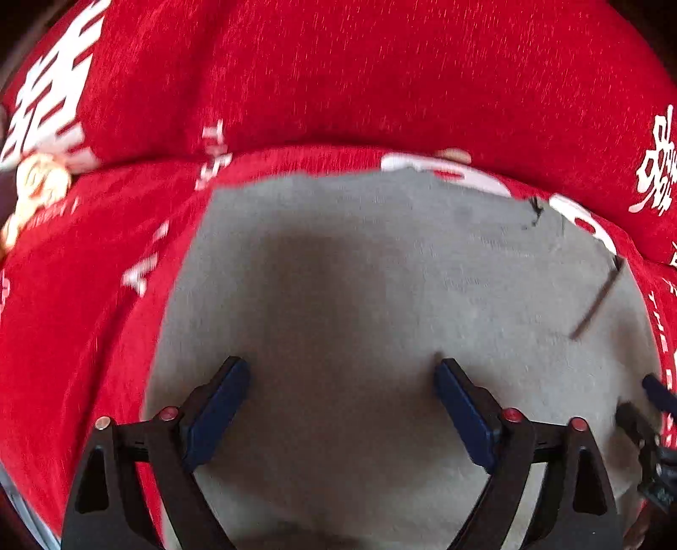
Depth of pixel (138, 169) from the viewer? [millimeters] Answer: 227 mm
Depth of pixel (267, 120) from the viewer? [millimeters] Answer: 199 mm
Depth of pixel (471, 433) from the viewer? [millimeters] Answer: 72 mm
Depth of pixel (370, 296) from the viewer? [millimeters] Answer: 135 mm
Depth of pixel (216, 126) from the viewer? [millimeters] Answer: 204 mm
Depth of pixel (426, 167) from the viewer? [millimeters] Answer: 221 mm
